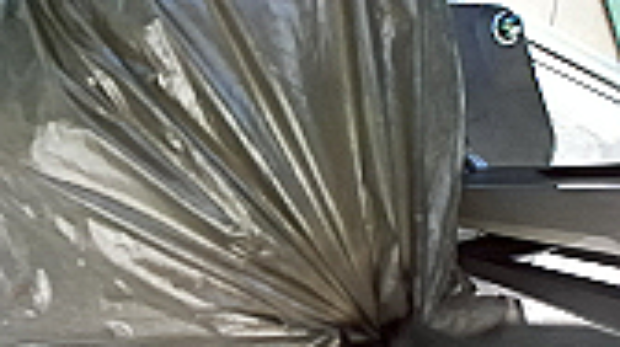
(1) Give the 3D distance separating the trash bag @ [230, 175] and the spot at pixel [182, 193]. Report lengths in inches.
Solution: 0.8 in
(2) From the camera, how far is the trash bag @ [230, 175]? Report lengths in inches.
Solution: 5.3 in
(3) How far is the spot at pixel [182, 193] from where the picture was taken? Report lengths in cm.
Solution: 13.6 cm
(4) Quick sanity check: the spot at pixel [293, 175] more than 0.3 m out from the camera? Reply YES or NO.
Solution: NO
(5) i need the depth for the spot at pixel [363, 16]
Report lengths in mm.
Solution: 137 mm
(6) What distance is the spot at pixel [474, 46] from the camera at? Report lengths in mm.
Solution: 542 mm
